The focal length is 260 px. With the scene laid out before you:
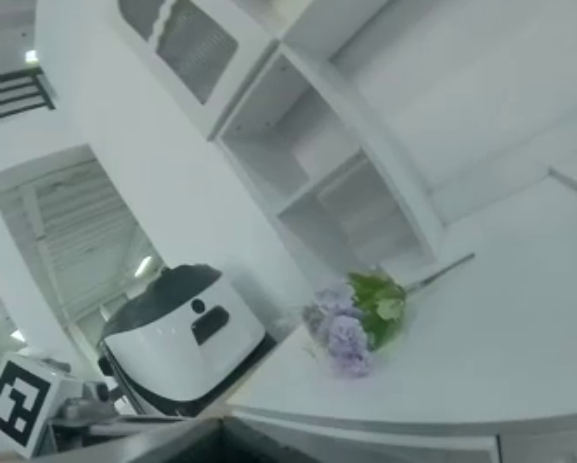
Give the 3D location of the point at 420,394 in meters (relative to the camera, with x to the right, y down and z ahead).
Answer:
(0.131, 0.142, 0.211)

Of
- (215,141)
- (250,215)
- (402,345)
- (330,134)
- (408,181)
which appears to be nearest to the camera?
(402,345)

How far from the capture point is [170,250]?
1.429m

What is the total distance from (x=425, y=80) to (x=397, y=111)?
0.100 metres

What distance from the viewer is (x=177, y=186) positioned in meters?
1.214

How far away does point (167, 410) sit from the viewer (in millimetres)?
646

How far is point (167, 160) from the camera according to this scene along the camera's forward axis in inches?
47.04

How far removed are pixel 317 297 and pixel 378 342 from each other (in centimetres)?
10.1

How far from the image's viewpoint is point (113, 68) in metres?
1.160

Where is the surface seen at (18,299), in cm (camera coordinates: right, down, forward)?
(-137.9, 27.9, 87.1)

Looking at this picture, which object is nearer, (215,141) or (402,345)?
(402,345)

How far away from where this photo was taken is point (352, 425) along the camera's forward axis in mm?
224

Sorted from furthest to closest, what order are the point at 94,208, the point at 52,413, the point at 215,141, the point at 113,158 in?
the point at 94,208 → the point at 113,158 → the point at 215,141 → the point at 52,413

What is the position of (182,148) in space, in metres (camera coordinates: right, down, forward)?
(-0.451, -0.387, 1.112)

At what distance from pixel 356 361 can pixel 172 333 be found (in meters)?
0.641

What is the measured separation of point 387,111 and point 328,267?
0.423 metres

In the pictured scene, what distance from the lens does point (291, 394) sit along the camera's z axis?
321mm

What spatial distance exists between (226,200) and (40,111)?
1.954 metres

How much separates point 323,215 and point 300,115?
303 mm

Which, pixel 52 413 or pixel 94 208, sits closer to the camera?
pixel 52 413

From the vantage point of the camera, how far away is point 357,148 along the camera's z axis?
0.504 m

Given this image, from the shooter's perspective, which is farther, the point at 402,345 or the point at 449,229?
the point at 449,229

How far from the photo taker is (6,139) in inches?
45.83
